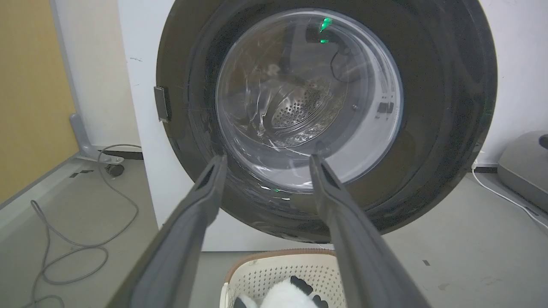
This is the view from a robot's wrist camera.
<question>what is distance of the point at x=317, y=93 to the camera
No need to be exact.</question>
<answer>Roughly 451 mm.</answer>
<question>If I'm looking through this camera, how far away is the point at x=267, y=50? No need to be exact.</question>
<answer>The camera is 383 mm from the point at x=267, y=50.</answer>
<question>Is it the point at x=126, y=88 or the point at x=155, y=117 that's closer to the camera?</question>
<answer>It's the point at x=155, y=117.</answer>
